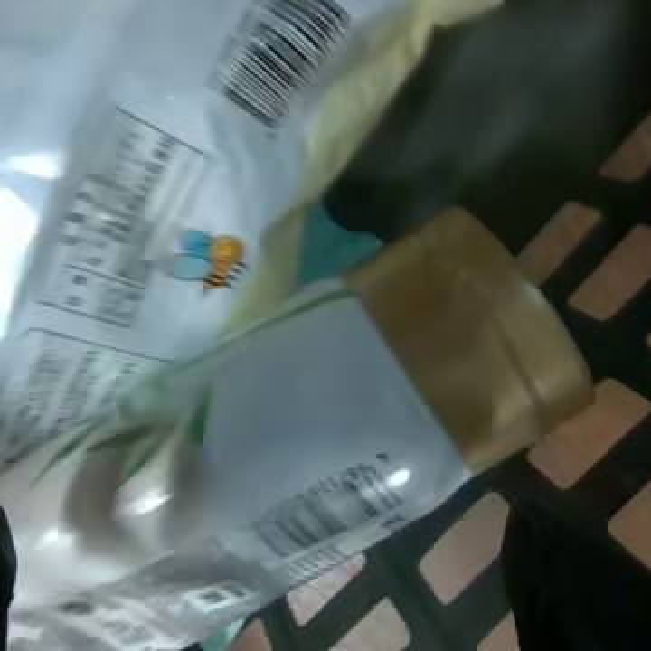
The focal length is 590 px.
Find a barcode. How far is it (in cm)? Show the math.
Pixel: (351, 498)
Endpoints: (261, 540), (384, 483)
Size in the image = √((384 − 261)² + (540 − 483)²) = 136 px
Actual size ≈ 2.5 cm
Depth = focal length × actual size ÷ size in the image = 590 × 2.5 ÷ 136 = 10.8 cm
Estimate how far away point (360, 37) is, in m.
0.132
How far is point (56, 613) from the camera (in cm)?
12.8
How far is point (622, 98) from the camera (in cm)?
16.3
